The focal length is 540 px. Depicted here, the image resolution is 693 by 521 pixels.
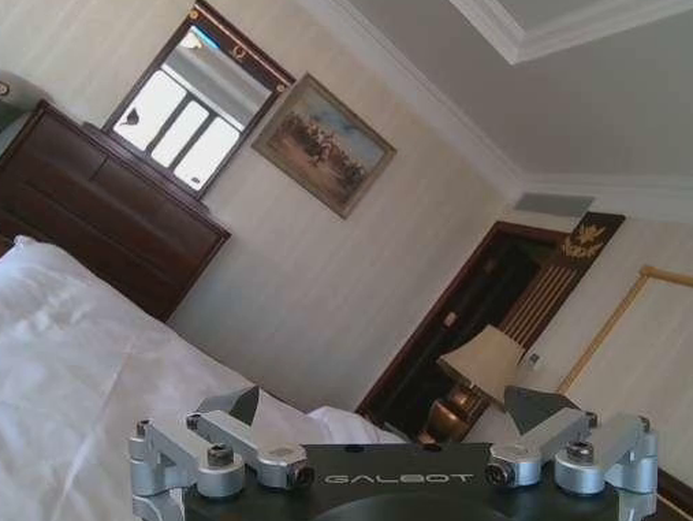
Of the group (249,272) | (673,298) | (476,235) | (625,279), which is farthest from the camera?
(476,235)

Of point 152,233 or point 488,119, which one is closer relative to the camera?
point 152,233

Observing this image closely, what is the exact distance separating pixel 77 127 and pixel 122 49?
0.692 metres

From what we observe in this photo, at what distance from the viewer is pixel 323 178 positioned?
11.856 ft

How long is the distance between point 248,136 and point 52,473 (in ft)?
9.624

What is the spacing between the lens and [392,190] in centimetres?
376.3

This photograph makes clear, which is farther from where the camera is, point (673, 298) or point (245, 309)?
point (245, 309)

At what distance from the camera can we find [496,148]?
3.890 m

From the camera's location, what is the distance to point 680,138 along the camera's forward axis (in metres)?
2.476

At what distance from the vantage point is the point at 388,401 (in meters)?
3.888

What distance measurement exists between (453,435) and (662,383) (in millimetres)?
1025

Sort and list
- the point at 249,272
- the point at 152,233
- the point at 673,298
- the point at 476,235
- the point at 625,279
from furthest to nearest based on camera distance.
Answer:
the point at 476,235 → the point at 249,272 → the point at 152,233 → the point at 625,279 → the point at 673,298

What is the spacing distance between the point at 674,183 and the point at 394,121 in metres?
1.744

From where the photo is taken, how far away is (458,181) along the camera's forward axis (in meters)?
3.881

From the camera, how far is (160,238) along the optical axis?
9.749ft

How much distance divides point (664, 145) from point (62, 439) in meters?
2.788

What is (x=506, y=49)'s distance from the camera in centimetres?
276.7

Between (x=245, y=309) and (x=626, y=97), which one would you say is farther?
(x=245, y=309)

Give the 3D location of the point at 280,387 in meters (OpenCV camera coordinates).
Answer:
(-0.456, 0.892, 3.758)

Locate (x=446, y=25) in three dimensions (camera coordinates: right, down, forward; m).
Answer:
(0.538, -1.262, 2.907)

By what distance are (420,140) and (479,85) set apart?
1.994ft

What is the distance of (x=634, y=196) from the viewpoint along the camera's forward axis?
2966 mm

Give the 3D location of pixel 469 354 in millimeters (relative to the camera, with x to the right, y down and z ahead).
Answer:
(613, 470, 2655)
